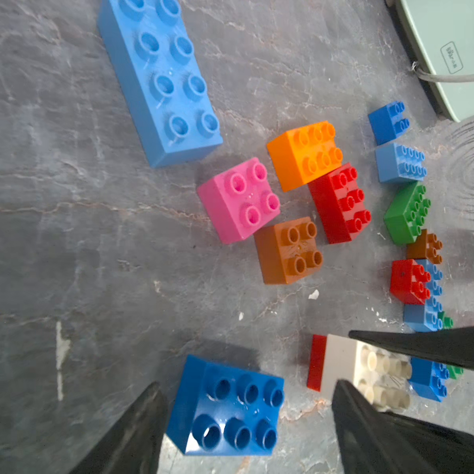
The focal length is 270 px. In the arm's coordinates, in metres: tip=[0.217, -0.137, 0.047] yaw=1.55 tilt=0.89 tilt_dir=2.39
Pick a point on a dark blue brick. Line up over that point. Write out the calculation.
Dark blue brick: pixel (228, 406)
Where the gripper would land: (218, 375)
Gap right in the image ≈ 0.006 m
Gap up in the image ≈ -0.013 m
Image right, in the arm's axes = (cos(yaw), sin(yaw)) = (cos(1.55), sin(1.55)) = (0.021, 1.000)
Image up, in the arm's axes = (-sin(yaw), cos(yaw)) = (-1.000, 0.021)
Move = gap right · image right + gap up · image up = 0.006 · (0.021, 1.000) + (-0.013) · (-1.000, 0.021) = (0.013, 0.006) m
Target = tip + move = (0.217, -0.137) + (0.013, 0.006) = (0.230, -0.131) m
Distance to move = √(0.013² + 0.006²) = 0.014 m
Lined up to begin with (within 0.02 m)? 0.014 < 0.02, so yes
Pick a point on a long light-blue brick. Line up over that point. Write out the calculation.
Long light-blue brick: pixel (158, 78)
Where the gripper would land: (218, 375)
Gap right in the image ≈ -0.029 m
Gap up in the image ≈ 0.112 m
Image right, in the arm's axes = (cos(yaw), sin(yaw)) = (cos(1.55), sin(1.55)) = (0.021, 1.000)
Image up, in the arm's axes = (-sin(yaw), cos(yaw)) = (-1.000, 0.021)
Move = gap right · image right + gap up · image up = -0.029 · (0.021, 1.000) + 0.112 · (-1.000, 0.021) = (-0.113, -0.027) m
Target = tip + move = (0.217, -0.137) + (-0.113, -0.027) = (0.104, -0.164) m
Distance to move = √((-0.113)² + (-0.027)²) = 0.116 m
Lined up to begin with (within 0.02 m)? 0.116 ≥ 0.02, so no
